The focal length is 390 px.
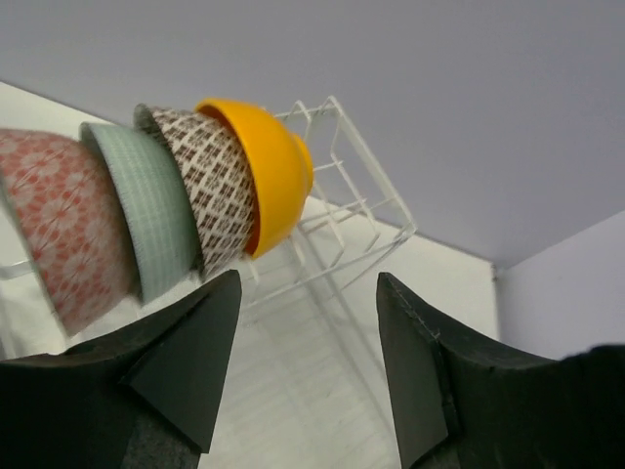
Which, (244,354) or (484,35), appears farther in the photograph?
(244,354)

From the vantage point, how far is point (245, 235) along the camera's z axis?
0.773 feet

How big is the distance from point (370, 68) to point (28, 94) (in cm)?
48.5

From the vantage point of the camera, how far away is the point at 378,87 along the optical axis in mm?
453

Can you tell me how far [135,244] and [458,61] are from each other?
14.90 inches

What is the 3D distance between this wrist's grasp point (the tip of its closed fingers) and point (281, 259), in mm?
423

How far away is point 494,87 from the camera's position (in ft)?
1.413

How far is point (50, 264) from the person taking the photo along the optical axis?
16.6 centimetres

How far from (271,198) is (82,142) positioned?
10.6cm

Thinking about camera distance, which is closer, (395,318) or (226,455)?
(395,318)

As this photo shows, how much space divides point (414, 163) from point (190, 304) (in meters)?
0.487

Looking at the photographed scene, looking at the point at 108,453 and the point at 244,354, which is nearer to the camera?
the point at 108,453

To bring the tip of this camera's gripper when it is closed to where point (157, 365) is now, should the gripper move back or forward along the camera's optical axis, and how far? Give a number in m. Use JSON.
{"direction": "back", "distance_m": 0.071}

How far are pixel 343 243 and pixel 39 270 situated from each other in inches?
18.32

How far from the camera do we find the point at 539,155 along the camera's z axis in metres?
0.500

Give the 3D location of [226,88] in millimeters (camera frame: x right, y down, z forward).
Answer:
(-120, -183, 487)

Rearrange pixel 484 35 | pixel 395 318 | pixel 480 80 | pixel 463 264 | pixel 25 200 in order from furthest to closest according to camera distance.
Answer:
pixel 463 264
pixel 480 80
pixel 484 35
pixel 25 200
pixel 395 318

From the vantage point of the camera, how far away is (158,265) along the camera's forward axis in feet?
0.671

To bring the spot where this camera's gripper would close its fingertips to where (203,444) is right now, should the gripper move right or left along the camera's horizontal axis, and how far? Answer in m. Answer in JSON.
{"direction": "left", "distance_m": 0.028}

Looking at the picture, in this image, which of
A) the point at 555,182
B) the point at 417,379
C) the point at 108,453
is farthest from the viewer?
the point at 555,182

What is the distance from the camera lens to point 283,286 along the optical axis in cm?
55.2

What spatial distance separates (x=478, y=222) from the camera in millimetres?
636

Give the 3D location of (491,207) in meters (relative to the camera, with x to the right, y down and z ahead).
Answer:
(0.268, -0.039, 0.599)

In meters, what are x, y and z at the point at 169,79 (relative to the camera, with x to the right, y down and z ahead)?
(-0.193, -0.195, 0.488)

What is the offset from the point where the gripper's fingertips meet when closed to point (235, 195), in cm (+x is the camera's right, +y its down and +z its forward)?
(-4.3, -3.9, 6.9)

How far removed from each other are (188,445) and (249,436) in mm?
401

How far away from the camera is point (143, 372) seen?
7.2cm
